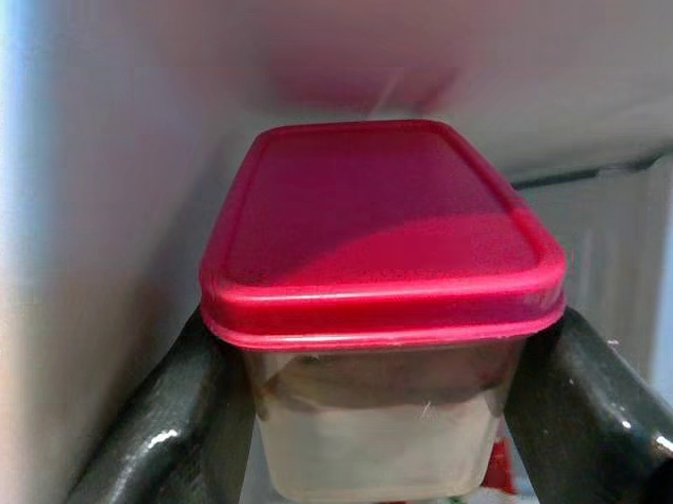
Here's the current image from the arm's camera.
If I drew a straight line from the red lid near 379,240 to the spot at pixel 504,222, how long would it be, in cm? They're about 2.3 cm apart.
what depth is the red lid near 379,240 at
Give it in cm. I'd say 6.9 cm.
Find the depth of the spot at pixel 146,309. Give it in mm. Maybe 73 mm.
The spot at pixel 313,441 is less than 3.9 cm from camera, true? nope
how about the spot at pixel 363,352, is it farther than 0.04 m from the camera yep
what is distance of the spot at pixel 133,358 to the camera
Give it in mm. Depth: 69 mm.
